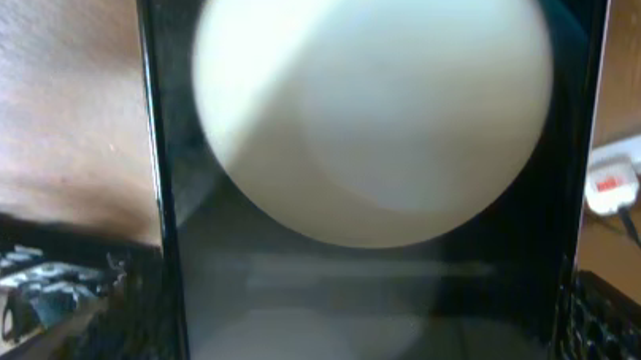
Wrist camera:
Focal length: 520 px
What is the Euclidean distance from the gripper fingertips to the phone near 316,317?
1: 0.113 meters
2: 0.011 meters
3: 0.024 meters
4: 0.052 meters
2: 0.011 meters
